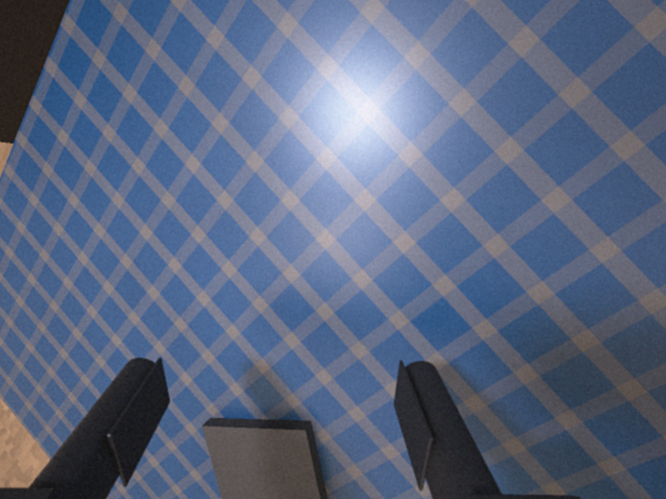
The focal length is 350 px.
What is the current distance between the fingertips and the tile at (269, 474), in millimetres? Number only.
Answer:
95
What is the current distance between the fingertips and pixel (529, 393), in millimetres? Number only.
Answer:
103
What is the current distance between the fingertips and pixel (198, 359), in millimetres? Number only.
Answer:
92
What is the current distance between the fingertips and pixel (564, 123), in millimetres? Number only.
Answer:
133
